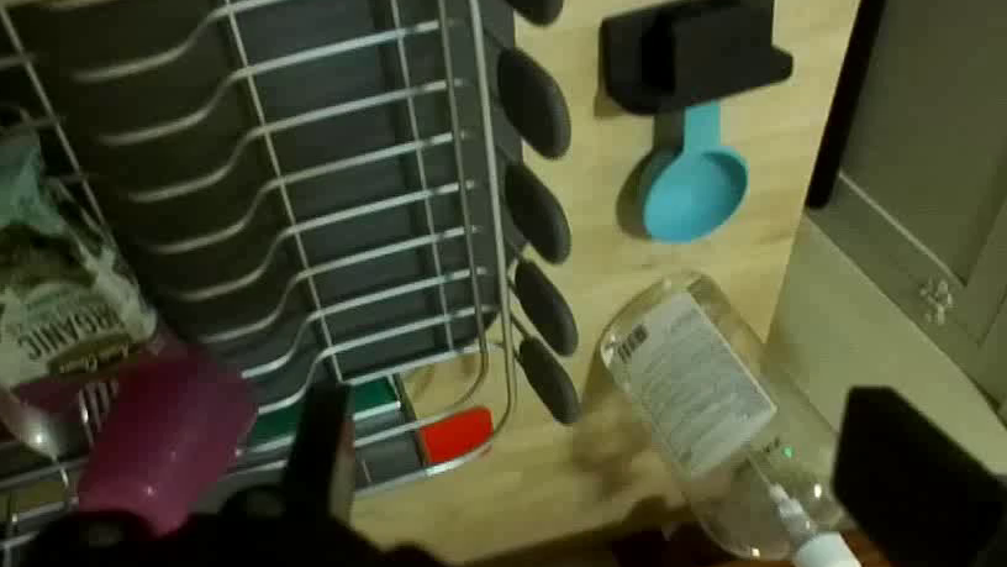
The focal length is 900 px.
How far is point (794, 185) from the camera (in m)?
0.63
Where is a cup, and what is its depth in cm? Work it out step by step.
Pixel: (167, 441)
Edges: (106, 416), (228, 468)
Span in the image = √((228 - 106)² + (468 - 416)²) = 133 px
Actual span ≈ 6.7 cm
Distance from the camera = focal length × actual span / span in the image = 900 × 6.7 / 133 = 45.3 cm
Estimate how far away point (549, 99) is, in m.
0.37
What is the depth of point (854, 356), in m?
1.11
